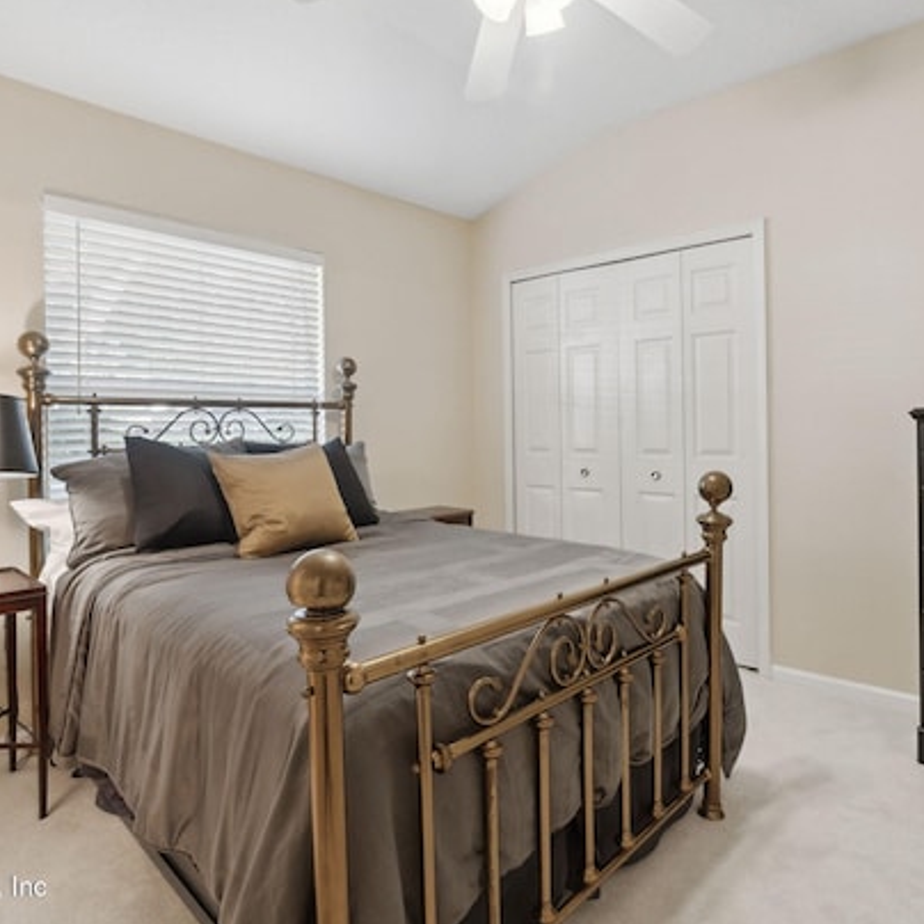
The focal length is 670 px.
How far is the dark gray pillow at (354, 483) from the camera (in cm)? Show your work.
Endpoints: (331, 440), (368, 526)
Physical size ≈ 38.1 cm
Size in the image = √((368 - 331)² + (526 - 440)²) = 94 px
Distance from the camera = focal length · physical size / size in the image = 670 · 38.1 / 94 = 271.6 cm
